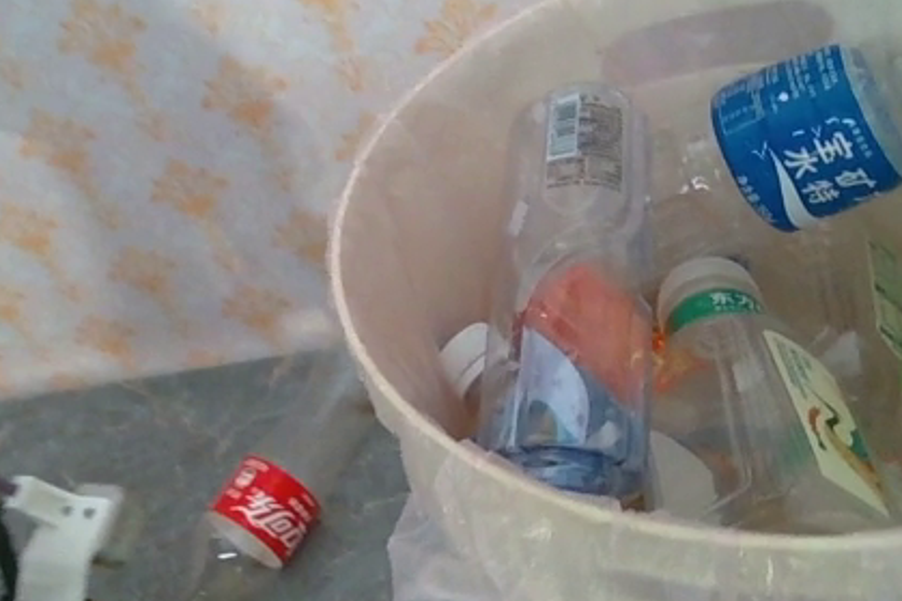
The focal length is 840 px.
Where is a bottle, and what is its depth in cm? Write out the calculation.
Location: (255, 526)
Endpoints: (239, 464), (315, 520)
Size in the image = sqrt((315 - 239)**2 + (520 - 464)**2) = 94 px
Real size ~ 6.2 cm
Depth = focal length * real size / size in the image = 840 * 6.2 / 94 = 55.4 cm
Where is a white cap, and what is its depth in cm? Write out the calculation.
Location: (466, 350)
Endpoints: (458, 394), (465, 328)
Size in the image = sqrt((465 - 458)**2 + (394 - 328)**2) = 66 px
Real size ~ 2.9 cm
Depth = focal length * real size / size in the image = 840 * 2.9 / 66 = 36.9 cm
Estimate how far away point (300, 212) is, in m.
0.607
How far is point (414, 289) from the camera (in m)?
0.337
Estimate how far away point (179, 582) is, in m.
0.586
